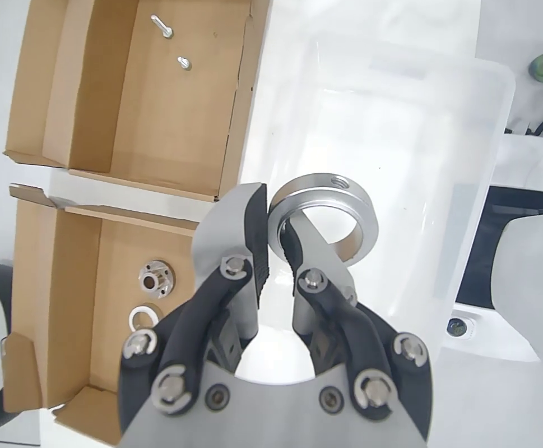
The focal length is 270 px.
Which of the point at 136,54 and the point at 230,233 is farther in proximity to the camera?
the point at 136,54

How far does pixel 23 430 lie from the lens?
137.1 centimetres

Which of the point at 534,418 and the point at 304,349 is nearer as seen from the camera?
the point at 304,349

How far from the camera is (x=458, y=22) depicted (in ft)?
1.00

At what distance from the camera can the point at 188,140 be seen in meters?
0.38

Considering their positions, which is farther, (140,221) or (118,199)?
(118,199)

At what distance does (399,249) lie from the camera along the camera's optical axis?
33.8 centimetres

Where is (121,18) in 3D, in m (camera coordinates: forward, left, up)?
(0.353, 0.213, 0.290)

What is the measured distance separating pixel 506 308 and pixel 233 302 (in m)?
0.43

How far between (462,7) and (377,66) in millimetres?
128

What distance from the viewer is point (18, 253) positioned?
1.697 feet

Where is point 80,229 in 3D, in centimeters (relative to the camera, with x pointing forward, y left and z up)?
(38.4, 27.8, -0.8)

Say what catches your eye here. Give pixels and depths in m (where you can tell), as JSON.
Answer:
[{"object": "long silver bolt", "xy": [162, 26], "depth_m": 0.347}, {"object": "clear plastic tub", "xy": [503, 96]}, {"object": "short silver bolt", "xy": [182, 62], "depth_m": 0.353}, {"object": "pale flat ring", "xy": [144, 316]}, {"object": "flanged silver hub", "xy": [156, 278], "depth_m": 0.376}, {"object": "silver metal ring", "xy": [310, 190]}]

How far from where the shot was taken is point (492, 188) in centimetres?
65.6

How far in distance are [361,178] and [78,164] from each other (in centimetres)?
37.9

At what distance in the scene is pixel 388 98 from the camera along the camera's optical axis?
329 millimetres

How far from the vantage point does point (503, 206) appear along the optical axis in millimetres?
657

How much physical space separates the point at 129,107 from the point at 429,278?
18.87 inches
